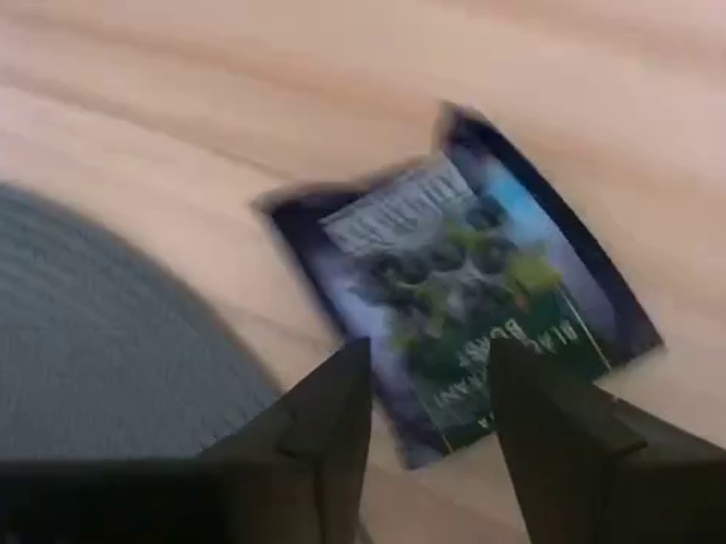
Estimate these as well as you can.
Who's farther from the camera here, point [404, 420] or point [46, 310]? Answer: Point [46, 310] is the more distant one.
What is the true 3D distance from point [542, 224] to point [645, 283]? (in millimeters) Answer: About 27 mm.
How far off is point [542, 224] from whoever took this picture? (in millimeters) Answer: 107 mm, roughly.
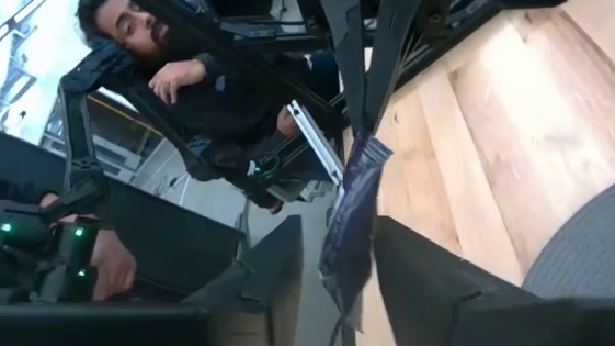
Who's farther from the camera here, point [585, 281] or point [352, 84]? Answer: Point [585, 281] is the more distant one.
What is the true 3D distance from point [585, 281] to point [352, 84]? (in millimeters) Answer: About 251 mm.
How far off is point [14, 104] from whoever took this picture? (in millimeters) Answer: 3885 mm, roughly.
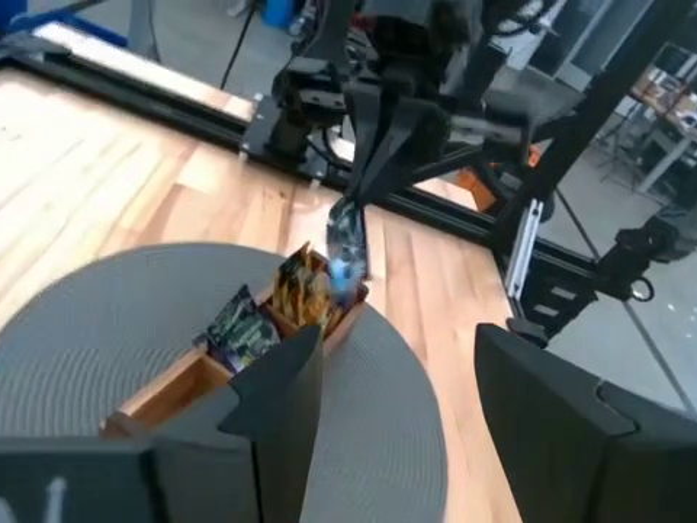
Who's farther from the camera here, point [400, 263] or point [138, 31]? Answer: Point [138, 31] is the more distant one.
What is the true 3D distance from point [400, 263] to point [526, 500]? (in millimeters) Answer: About 553 mm.
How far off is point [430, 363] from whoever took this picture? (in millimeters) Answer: 507 mm, roughly.
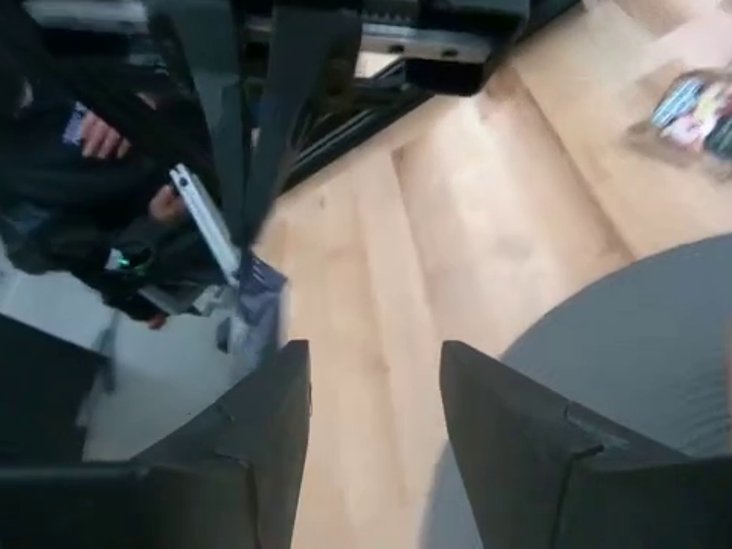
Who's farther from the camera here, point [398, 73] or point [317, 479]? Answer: Point [398, 73] is the more distant one.
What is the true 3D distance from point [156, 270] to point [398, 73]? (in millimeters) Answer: About 408 mm.
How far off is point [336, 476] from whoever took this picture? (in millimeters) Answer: 356 mm, roughly.
